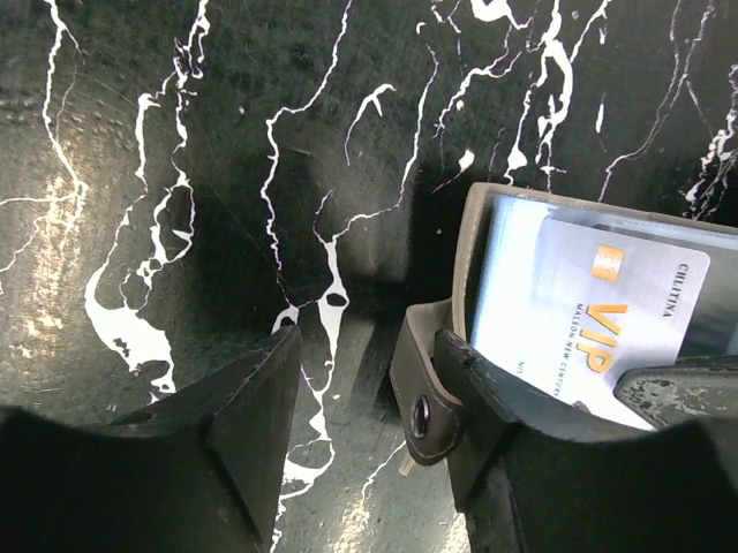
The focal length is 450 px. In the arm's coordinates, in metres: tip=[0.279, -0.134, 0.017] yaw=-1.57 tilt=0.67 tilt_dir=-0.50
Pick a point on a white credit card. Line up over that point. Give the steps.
White credit card: at (614, 296)
Spot straight below the gripper: (354, 326)
Gap right in the picture ≈ 0.077 m
Gap up in the picture ≈ 0.015 m
Picture right, in the arm's axes = (cos(yaw), sin(yaw)) = (cos(-1.57), sin(-1.57)) = (0.001, -1.000)
Picture up, in the arm's axes = (-sin(yaw), cos(yaw)) = (1.000, 0.001)
Move = gap right · picture right + gap up · picture up = 0.077 · (0.001, -1.000) + 0.015 · (1.000, 0.001) = (0.015, -0.077) m
Goal = tip + move = (0.279, -0.134) + (0.015, -0.077) = (0.294, -0.211) m
Distance to move = √(0.015² + (-0.077)²) = 0.078 m
Lined up already (within 0.02 m)? 0.078 ≥ 0.02, so no
